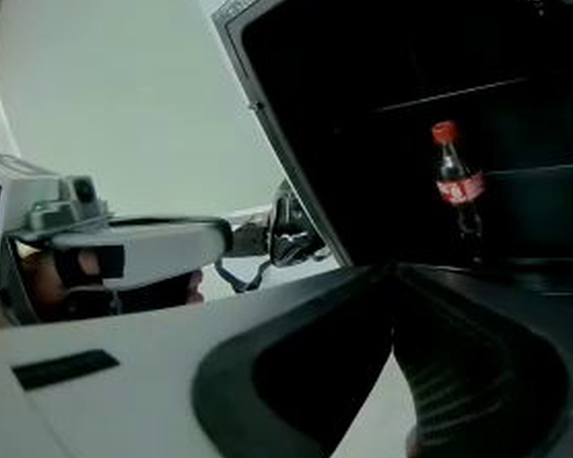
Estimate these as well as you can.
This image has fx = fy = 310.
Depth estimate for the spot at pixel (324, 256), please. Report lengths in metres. 1.176 m
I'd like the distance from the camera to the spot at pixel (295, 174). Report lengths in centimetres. 39.5 cm
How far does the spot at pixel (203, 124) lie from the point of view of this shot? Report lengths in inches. 46.4 in
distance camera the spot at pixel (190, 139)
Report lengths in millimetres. 1276 mm
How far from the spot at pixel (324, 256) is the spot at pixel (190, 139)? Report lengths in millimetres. 697 mm
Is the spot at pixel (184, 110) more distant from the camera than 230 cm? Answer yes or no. No
